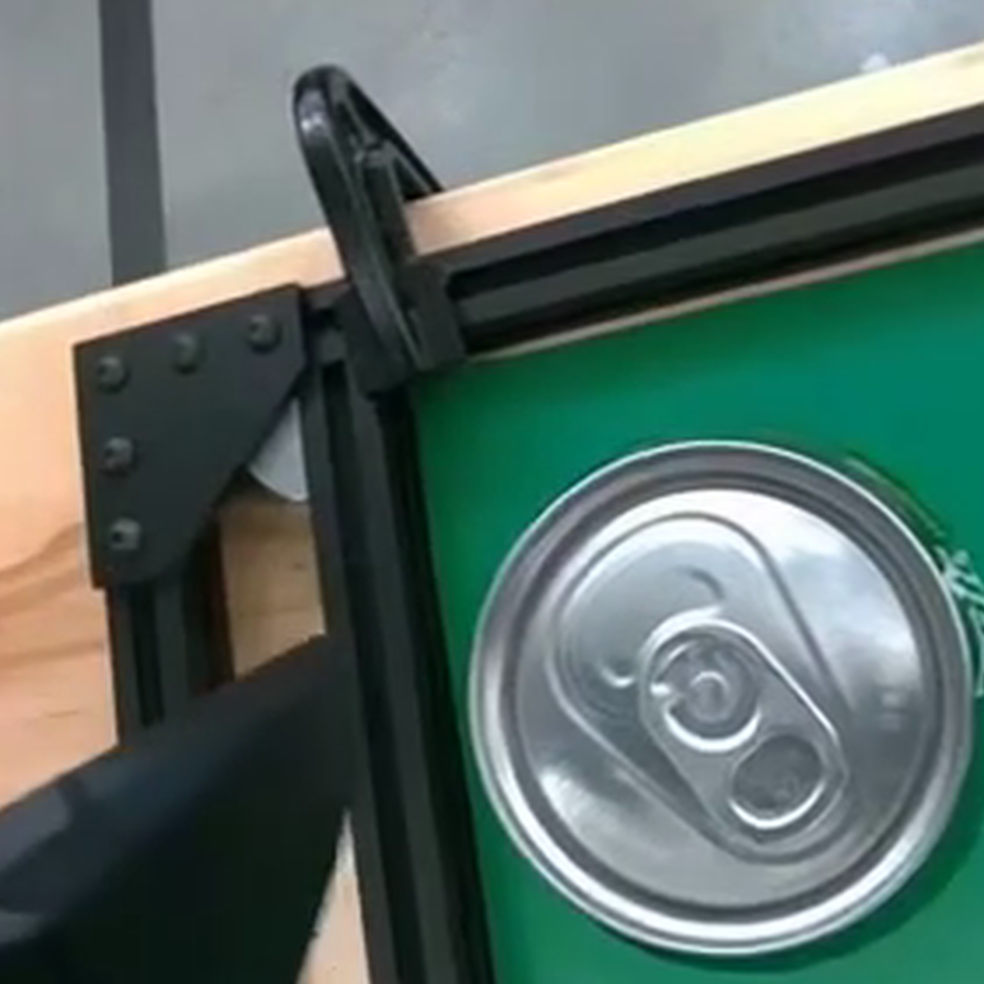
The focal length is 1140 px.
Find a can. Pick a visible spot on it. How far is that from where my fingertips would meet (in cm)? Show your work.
Where the fingertips would meet: pixel (703, 688), depth: about 11.0 cm
Can: pixel (740, 660), depth: about 11.7 cm
Ahead = object depth - fingertip depth = 11.7 - 11.0 = 0.7 cm
Right of the fingertips: about 0.5 cm
Down from the fingertips: about -0.2 cm
Distance = sqrt(ahead^2 + right^2 + down^2) = sqrt(0.7^2 + 0.5^2 + (-0.2)^2) = 0.9 cm
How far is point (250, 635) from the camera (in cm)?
27.2
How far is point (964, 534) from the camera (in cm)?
23.0
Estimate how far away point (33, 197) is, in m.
1.341
